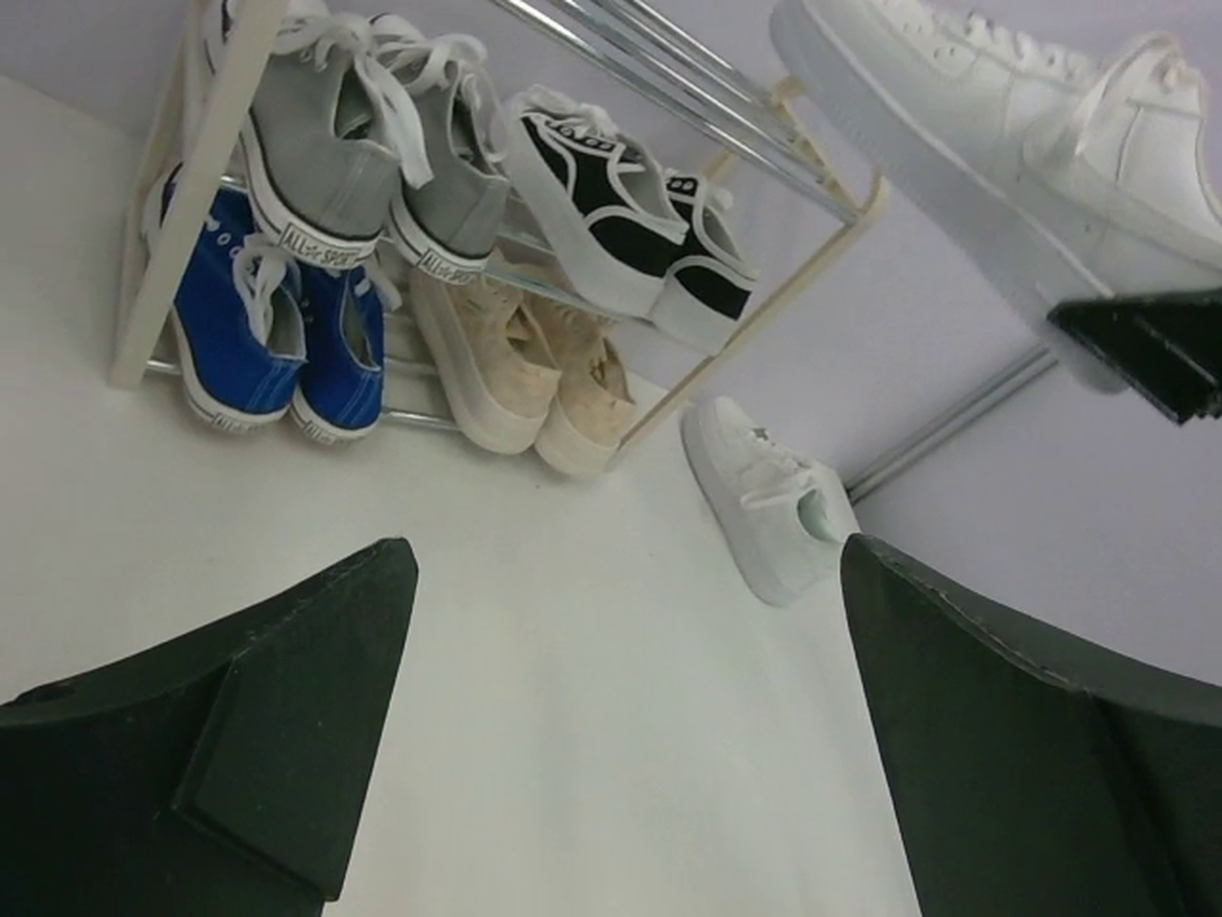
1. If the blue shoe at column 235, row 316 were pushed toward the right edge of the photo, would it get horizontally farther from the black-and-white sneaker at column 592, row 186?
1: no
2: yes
1: no
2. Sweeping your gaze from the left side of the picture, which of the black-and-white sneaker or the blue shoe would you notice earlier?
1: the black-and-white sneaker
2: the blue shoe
2: the blue shoe
